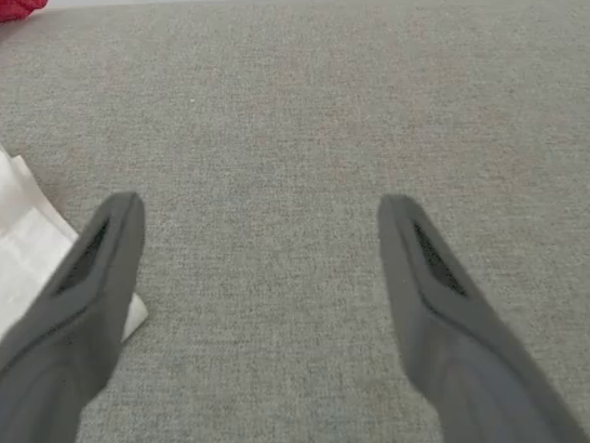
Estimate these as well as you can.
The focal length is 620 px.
**Question:** depth from camera for the point at (563, 54)
(in centimeters) Just the number.
**Answer:** 34.1

**Question:** If I'm looking through this camera, how far away is the point at (200, 347) in centimeters? Just the number.
**Answer:** 20.0

**Question:** How far away does the point at (585, 86) sit from the point where this was shot in centimeters? Just the number.
**Answer:** 31.6

**Question:** The point at (525, 438) or the point at (448, 287): which one is nearer the camera?
**Answer:** point at (525, 438)

**Question:** How far is the point at (448, 287) located from the point at (563, 54) in centimeters? Just the number.
**Answer:** 29.4

**Question:** Is the point at (575, 279) or is the point at (313, 433) the farther one from the camera?
**Answer:** point at (575, 279)

